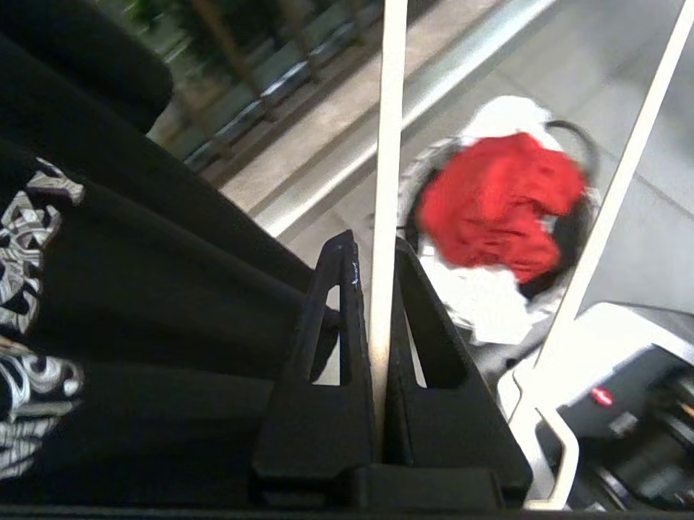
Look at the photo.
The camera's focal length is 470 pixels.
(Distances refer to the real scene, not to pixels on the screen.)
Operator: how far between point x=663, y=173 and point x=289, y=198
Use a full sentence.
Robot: The 3D distance between point x=663, y=173 and point x=289, y=198 comes to 877 mm.
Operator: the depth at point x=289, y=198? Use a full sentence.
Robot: The camera sees point x=289, y=198 at a depth of 1151 mm.
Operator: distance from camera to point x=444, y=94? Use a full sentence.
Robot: Seen from the camera, point x=444, y=94 lies at a depth of 1230 mm.
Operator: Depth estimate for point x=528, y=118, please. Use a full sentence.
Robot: The image puts point x=528, y=118 at a depth of 865 mm.
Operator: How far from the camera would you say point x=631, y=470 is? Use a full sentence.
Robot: Point x=631, y=470 appears at a camera distance of 800 mm.
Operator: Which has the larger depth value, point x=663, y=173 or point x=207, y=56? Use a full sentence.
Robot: Between point x=663, y=173 and point x=207, y=56, the more distant from the lens is point x=663, y=173.
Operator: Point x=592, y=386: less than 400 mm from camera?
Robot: no
